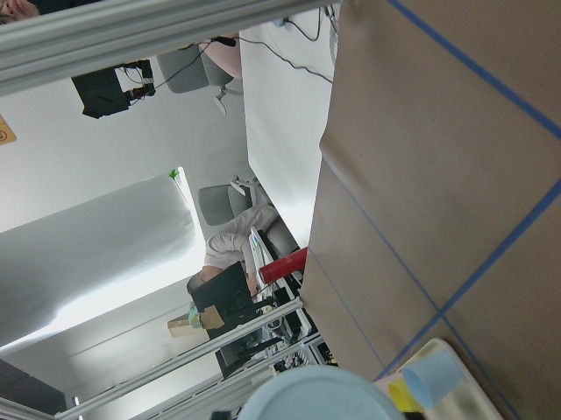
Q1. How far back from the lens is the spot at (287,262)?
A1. about 145.4 cm

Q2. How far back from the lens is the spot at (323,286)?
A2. about 124.2 cm

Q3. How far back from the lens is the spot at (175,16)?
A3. about 47.3 cm

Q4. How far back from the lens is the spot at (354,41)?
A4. about 62.5 cm

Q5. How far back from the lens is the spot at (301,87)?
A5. about 109.2 cm

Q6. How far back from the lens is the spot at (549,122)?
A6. about 39.5 cm

